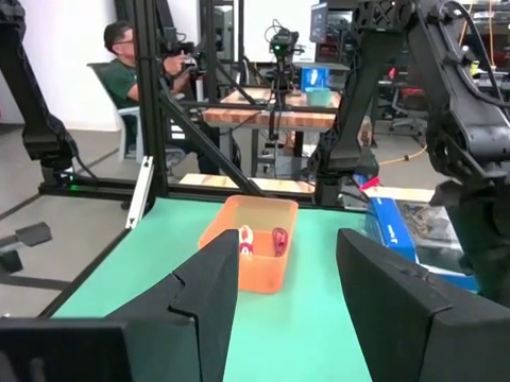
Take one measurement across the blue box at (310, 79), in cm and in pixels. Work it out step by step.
True span ≈ 15.6 cm
Edges: (301, 79), (327, 79)
Span in pixels = 327 - 301 = 26 px
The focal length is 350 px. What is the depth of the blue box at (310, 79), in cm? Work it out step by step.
Depth = focal length * true span / span in pixels = 350 * 15.6 / 26 = 210.0 cm
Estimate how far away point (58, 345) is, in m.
0.035
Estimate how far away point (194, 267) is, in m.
0.078
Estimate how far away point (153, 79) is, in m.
0.651
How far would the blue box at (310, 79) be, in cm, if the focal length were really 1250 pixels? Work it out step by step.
Depth = focal length * true span / span in pixels = 1250 * 15.6 / 26 = 750.0 cm
